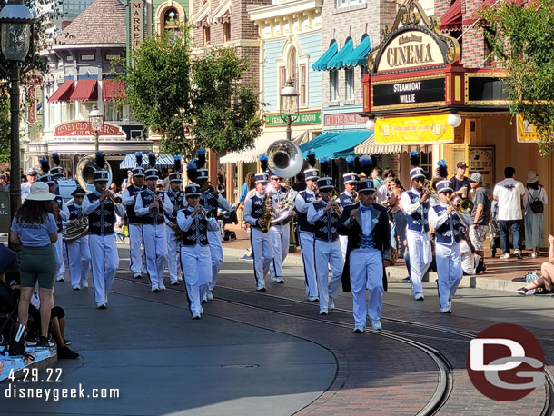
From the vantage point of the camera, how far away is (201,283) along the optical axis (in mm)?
15469

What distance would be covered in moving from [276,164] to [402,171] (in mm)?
11319

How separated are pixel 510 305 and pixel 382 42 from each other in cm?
1094

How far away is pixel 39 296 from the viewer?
11.6 metres

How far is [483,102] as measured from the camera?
953 inches

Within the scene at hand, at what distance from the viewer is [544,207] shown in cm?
2439

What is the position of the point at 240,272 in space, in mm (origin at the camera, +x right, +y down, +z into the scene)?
(-680, 1201, 22266)

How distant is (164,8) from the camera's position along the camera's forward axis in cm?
5372

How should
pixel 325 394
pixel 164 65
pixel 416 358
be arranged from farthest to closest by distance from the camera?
pixel 164 65 > pixel 416 358 > pixel 325 394

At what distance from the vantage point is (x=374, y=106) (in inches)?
1058

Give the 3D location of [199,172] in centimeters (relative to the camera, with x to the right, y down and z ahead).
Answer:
(-112, -52, 1736)

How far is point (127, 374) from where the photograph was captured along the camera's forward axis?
11.0 metres

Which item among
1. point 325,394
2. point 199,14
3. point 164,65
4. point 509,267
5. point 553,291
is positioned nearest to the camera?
point 325,394

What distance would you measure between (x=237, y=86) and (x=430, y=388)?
2801cm

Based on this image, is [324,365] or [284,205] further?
[284,205]

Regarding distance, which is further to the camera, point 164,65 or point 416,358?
point 164,65

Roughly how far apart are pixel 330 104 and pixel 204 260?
2212 centimetres

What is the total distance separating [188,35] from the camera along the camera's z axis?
37.8m

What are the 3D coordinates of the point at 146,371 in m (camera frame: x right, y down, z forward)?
(-1.21, 1.52, 11.14)

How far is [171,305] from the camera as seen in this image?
1678cm

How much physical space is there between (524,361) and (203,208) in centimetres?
647

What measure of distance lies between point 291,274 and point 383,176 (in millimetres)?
11617

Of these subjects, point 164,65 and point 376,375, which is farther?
point 164,65
